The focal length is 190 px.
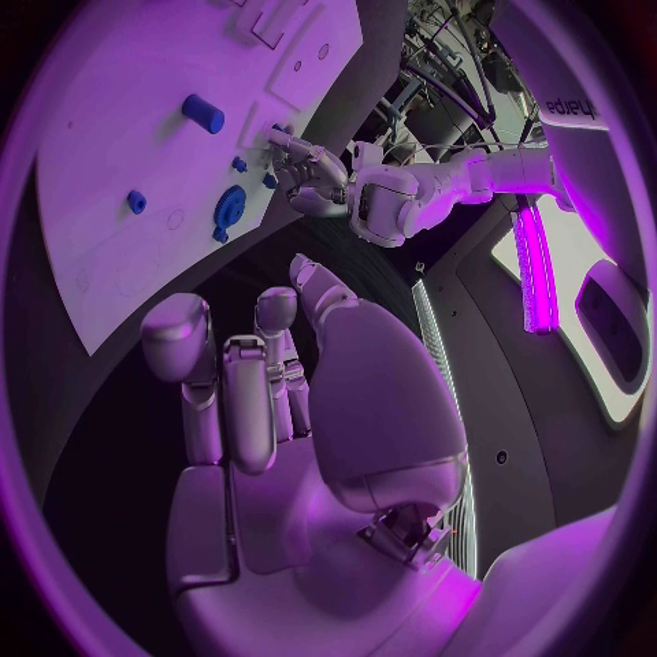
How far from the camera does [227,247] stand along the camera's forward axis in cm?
34.3

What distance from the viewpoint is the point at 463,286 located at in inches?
72.24

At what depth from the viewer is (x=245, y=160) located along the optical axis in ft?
0.683

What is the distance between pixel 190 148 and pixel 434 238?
10.161ft

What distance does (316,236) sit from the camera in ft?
5.216

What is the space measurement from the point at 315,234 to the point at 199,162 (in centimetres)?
154.2

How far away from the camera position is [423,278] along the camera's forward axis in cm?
265.1

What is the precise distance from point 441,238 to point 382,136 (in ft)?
5.927

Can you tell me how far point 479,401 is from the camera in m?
1.119

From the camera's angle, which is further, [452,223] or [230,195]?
[452,223]

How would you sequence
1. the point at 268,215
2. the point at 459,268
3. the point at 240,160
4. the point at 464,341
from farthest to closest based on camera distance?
the point at 459,268 → the point at 464,341 → the point at 268,215 → the point at 240,160

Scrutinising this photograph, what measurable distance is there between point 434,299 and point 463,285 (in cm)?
43.1

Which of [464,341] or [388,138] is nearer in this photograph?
[388,138]

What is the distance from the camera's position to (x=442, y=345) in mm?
1747

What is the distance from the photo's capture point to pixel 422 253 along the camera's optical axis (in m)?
2.536

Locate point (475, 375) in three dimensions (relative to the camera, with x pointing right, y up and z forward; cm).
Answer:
(130.9, -32.6, 125.3)

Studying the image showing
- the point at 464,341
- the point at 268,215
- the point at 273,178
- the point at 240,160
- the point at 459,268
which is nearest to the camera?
the point at 240,160

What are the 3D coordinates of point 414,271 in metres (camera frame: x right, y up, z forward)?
(1.424, 0.717, 2.653)

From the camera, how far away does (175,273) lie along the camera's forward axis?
0.709 feet

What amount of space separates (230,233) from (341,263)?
58.70 inches

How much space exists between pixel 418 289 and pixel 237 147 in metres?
2.927

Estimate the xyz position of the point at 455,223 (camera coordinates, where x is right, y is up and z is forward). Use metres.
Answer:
(2.030, 1.296, 2.250)

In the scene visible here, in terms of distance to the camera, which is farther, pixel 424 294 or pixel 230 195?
pixel 424 294
